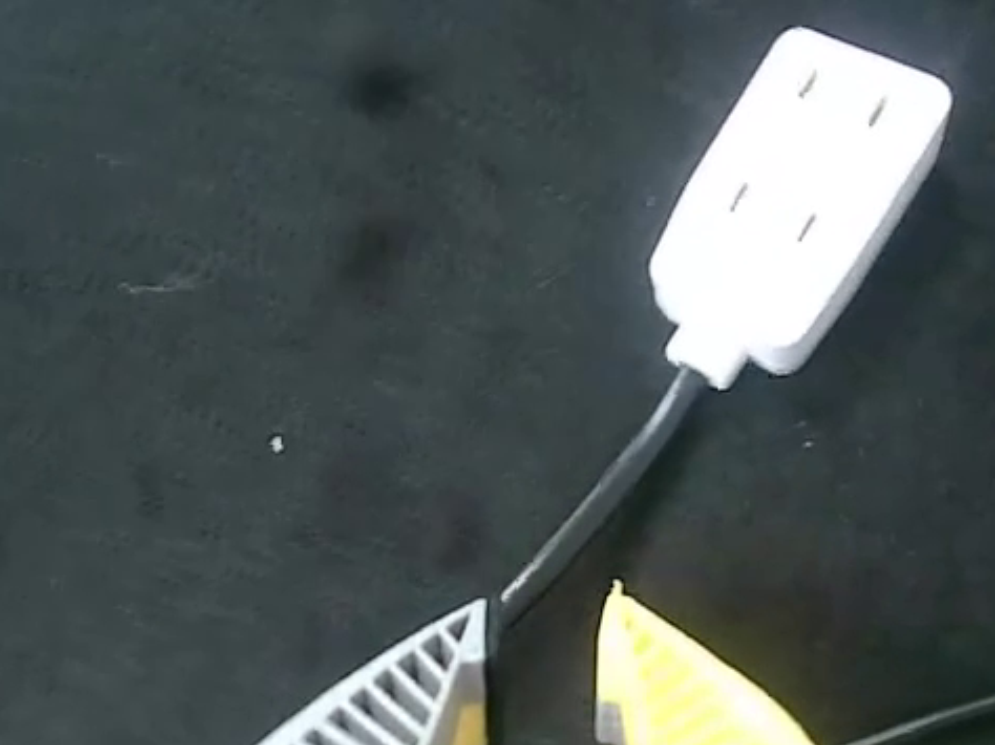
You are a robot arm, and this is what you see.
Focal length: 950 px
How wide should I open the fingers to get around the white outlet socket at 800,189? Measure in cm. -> 3.2 centimetres
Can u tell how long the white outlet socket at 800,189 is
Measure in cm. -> 5.7 centimetres
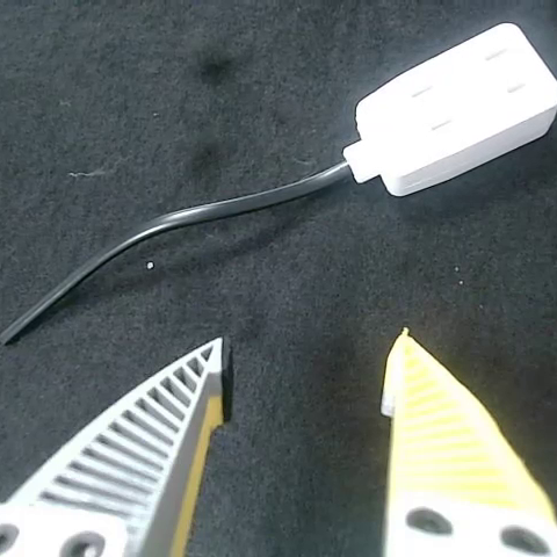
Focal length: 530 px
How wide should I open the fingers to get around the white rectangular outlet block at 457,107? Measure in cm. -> 3.3 centimetres
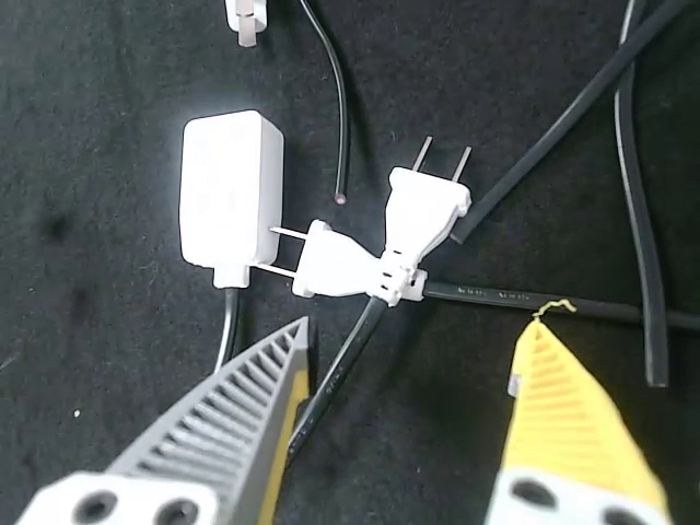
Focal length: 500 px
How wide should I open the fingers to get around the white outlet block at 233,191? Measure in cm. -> 3.4 centimetres
